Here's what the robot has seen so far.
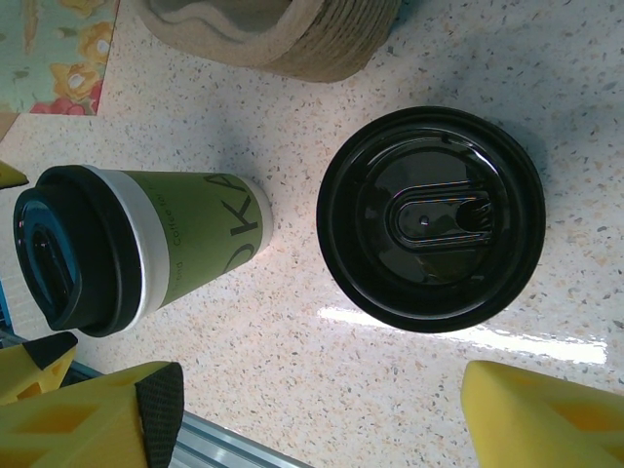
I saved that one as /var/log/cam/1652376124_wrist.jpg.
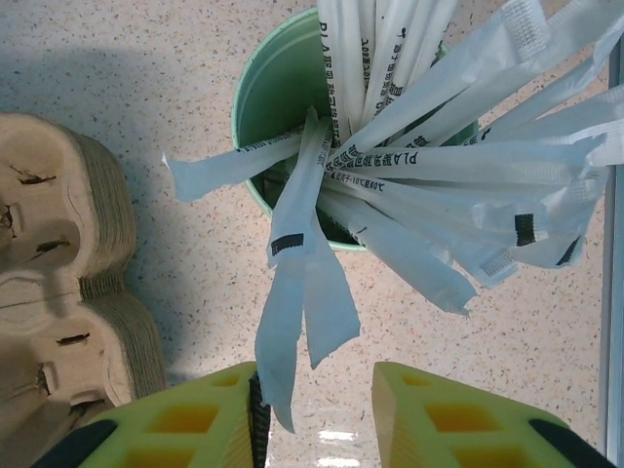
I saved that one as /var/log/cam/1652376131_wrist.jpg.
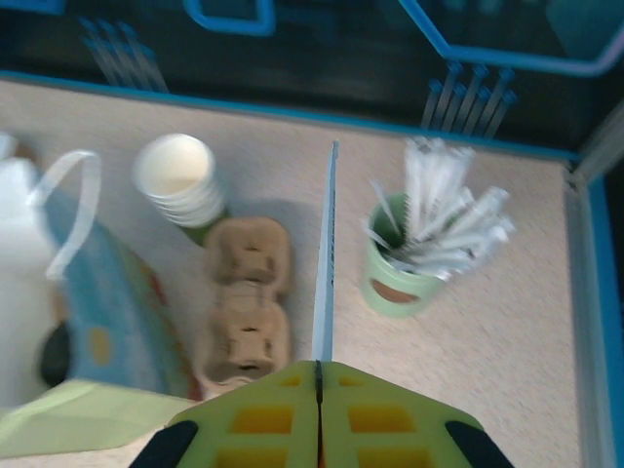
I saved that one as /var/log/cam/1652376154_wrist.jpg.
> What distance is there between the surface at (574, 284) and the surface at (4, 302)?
around 28.0 in
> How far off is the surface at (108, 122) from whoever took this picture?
around 27.9 in
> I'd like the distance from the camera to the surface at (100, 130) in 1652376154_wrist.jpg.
around 27.6 in
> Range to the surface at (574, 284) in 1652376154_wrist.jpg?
around 21.1 in
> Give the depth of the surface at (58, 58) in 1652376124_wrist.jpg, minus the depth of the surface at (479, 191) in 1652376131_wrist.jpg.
7.2 in
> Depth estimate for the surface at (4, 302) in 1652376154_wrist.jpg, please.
around 15.8 in
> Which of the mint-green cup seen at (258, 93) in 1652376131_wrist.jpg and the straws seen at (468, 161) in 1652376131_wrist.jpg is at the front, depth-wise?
the straws
